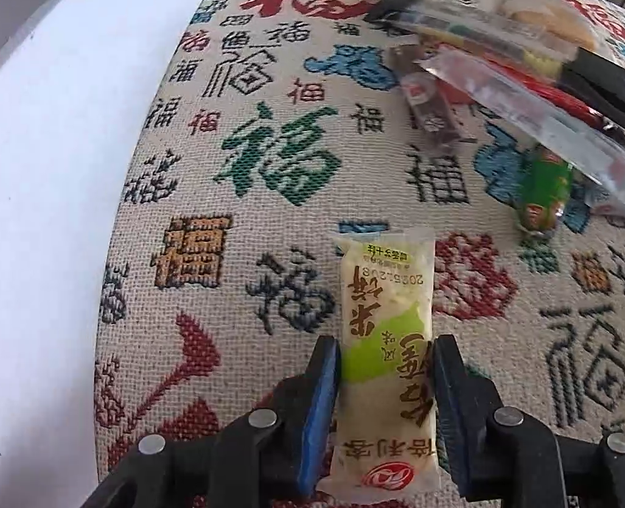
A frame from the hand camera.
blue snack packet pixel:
not found
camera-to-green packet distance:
5.8 inches
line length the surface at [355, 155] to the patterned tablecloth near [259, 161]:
1.9 inches
